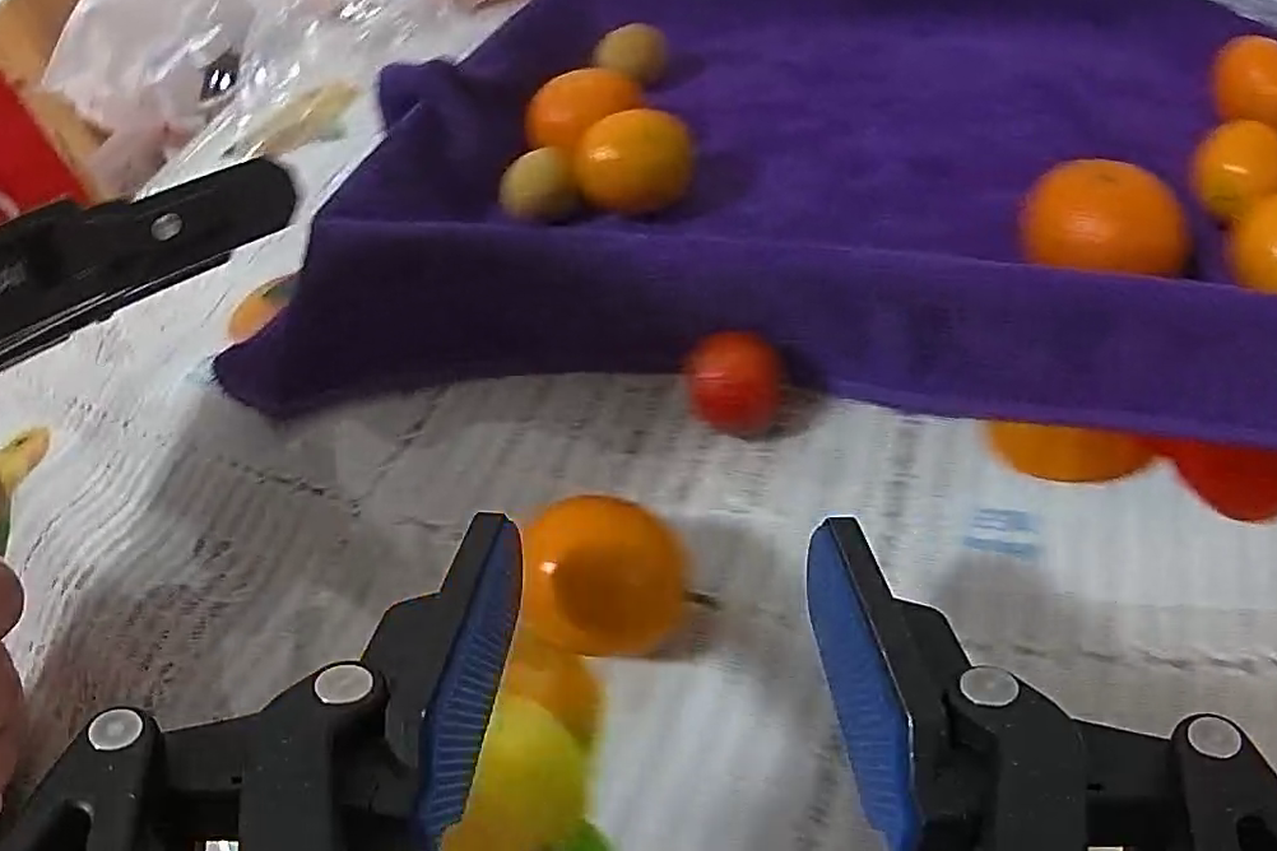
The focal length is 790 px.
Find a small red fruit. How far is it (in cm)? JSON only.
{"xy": [734, 368], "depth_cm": 17.1}
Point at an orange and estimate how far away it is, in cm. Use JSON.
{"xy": [1095, 213], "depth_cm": 16.3}
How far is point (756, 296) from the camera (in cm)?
17.1
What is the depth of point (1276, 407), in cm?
13.4
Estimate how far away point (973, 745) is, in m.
0.070
